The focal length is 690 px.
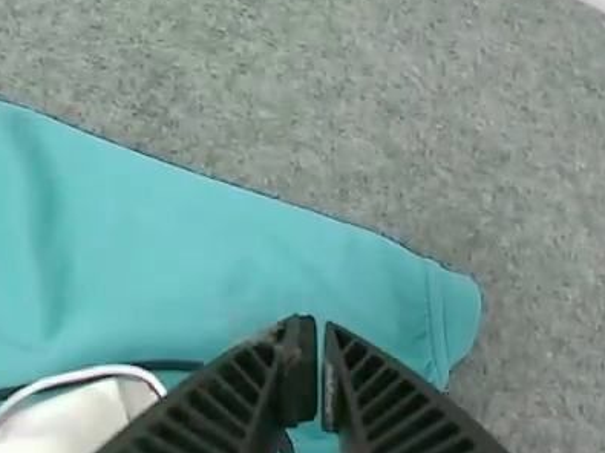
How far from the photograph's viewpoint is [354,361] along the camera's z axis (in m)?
0.122

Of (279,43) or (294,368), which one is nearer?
(294,368)

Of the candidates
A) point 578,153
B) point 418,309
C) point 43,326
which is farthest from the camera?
point 578,153

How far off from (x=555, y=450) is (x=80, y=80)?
1.024 feet

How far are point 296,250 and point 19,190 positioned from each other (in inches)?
5.15

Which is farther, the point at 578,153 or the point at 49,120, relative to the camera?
the point at 578,153

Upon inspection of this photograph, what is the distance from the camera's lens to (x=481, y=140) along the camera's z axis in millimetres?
414

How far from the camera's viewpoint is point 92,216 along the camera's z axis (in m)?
0.332

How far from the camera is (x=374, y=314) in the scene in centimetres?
34.5

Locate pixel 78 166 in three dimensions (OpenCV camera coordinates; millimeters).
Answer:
(-105, -29, 338)

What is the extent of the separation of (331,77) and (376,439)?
1.052 feet

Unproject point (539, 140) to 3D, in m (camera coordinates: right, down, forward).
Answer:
(0.150, -0.055, 0.427)

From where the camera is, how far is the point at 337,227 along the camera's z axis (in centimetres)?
36.4

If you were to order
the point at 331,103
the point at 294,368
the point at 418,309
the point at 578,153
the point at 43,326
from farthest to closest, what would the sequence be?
the point at 578,153
the point at 331,103
the point at 418,309
the point at 43,326
the point at 294,368

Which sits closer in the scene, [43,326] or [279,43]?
[43,326]

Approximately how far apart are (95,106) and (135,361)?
127mm

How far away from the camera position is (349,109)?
15.47 inches

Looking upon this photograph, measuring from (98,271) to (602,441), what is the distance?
282 millimetres

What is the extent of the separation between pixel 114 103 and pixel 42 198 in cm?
6.0

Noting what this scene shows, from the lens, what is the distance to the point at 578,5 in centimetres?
47.4

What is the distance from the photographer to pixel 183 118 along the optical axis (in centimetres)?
36.2

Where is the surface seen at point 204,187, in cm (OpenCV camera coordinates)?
(-4.9, -2.0, 35.2)

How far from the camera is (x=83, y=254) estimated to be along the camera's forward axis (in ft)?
1.070
